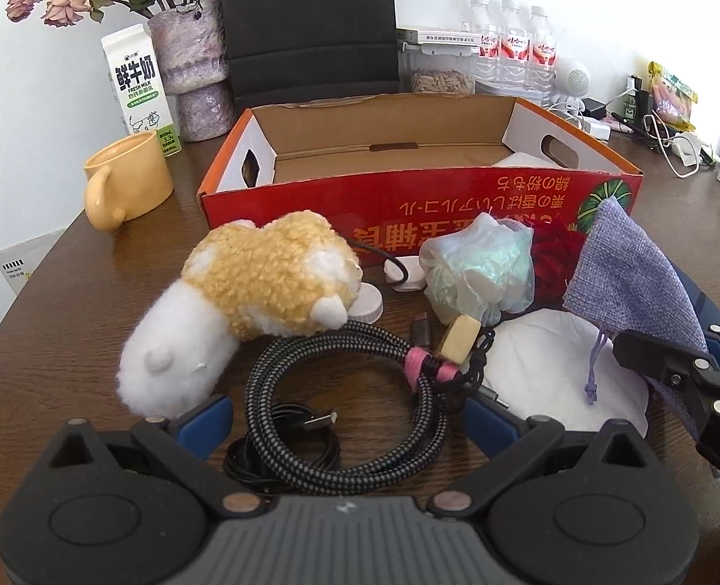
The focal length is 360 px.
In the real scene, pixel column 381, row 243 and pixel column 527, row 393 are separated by 12.8 cm, point to point.
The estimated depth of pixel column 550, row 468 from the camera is 7.8 cm.
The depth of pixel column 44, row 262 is 29.5 cm.
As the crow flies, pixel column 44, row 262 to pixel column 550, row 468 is 47.4 cm.
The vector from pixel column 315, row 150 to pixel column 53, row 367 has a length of 34.8 cm.
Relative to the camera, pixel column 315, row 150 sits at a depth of 39.7 cm.
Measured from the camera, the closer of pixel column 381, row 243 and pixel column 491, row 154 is pixel column 381, row 243.
